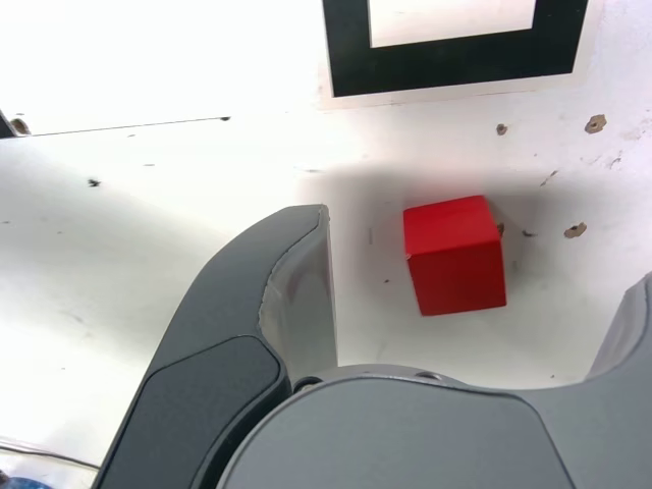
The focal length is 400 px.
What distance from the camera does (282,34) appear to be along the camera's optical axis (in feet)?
0.54

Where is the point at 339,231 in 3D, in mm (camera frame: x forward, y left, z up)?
(218, -9, 7)

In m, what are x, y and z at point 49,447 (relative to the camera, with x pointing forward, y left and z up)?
(0.438, 0.304, -0.225)

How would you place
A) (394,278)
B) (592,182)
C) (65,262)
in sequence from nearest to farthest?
1. (592,182)
2. (394,278)
3. (65,262)

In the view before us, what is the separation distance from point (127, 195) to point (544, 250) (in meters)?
0.23

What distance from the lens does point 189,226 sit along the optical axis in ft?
0.75

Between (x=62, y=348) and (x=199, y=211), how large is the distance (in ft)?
0.66

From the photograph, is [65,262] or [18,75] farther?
[65,262]

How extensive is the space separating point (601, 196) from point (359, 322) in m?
0.15

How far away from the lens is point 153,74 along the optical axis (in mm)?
180

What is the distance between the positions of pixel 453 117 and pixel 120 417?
0.39 metres

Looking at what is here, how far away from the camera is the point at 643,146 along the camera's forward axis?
172 millimetres

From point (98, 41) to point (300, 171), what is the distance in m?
0.11

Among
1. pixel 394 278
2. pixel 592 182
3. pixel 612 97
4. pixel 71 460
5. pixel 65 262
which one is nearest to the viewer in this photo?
pixel 612 97

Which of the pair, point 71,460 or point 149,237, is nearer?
point 149,237

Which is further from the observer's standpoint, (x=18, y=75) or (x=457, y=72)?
(x=18, y=75)

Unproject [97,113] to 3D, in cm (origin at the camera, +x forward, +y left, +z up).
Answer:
(19.4, 11.1, 6.5)

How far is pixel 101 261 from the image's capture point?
0.25 metres

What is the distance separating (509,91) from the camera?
0.17 m

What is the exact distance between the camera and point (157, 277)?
0.26 meters

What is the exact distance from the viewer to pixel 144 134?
0.20 m

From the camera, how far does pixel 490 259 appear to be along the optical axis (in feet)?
0.56

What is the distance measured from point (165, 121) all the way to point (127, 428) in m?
0.16
